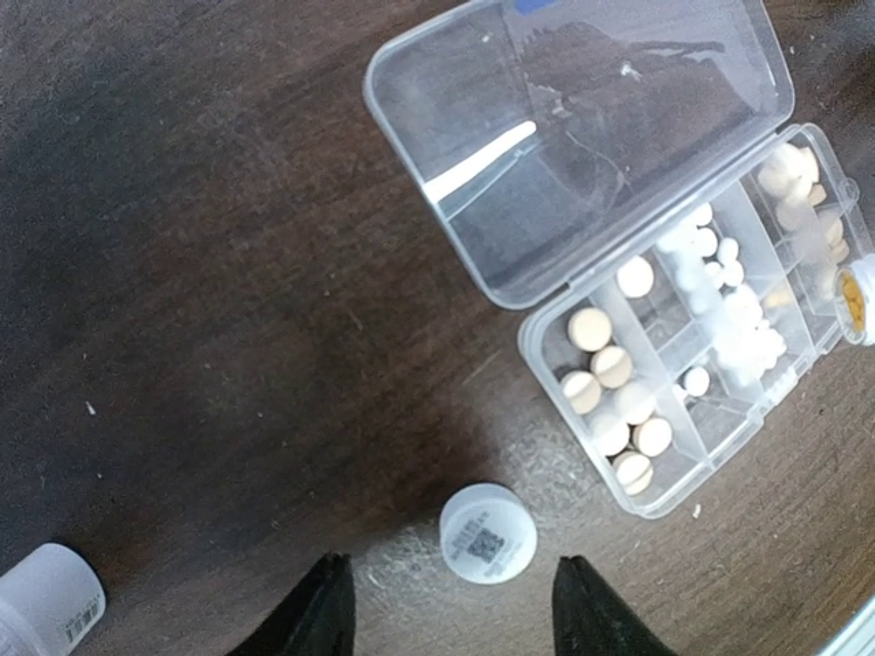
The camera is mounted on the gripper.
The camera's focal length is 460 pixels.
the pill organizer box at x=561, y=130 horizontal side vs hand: right
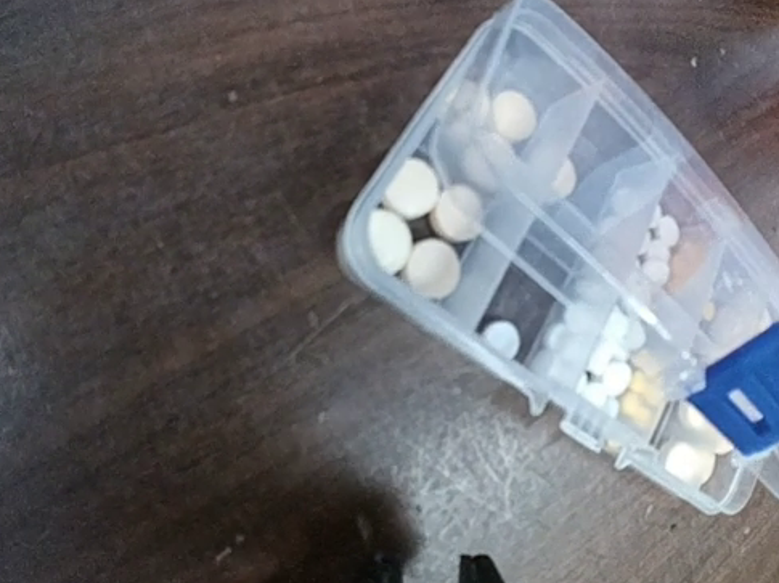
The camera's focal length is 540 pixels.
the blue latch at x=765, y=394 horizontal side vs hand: right
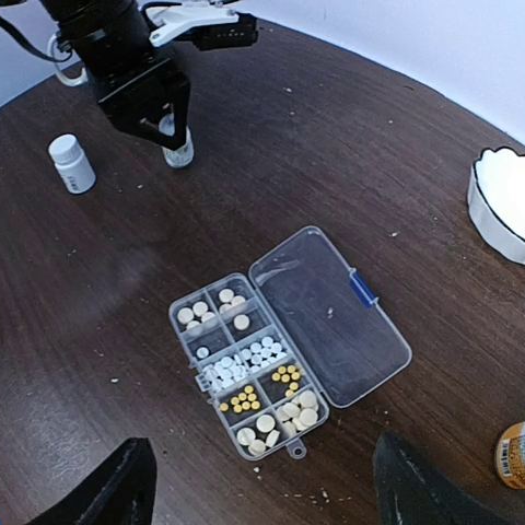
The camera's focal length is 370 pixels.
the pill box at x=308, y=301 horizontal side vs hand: right
